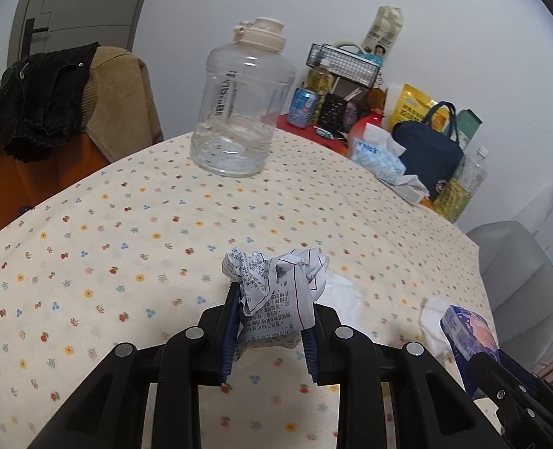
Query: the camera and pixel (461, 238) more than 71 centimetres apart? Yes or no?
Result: no
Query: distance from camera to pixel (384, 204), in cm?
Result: Somewhere near 43.1 centimetres.
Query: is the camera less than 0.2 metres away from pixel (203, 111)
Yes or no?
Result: no
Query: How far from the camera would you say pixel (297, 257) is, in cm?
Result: It's roughly 10.7 centimetres from the lens.
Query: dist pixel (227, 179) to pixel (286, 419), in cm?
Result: roughly 28.5 centimetres
